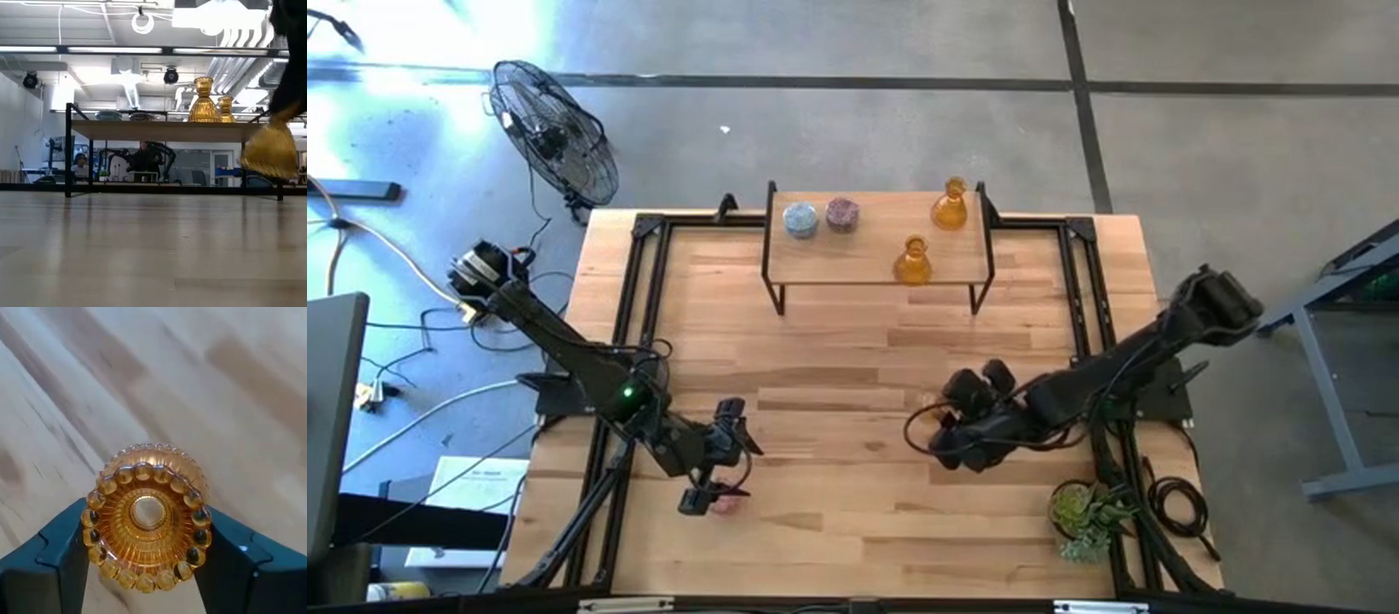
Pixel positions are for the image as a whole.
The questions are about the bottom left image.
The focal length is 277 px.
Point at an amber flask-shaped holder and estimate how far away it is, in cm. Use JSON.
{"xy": [148, 519], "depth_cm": 8.5}
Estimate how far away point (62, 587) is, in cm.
6.4
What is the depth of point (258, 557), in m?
0.061
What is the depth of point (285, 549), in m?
0.065
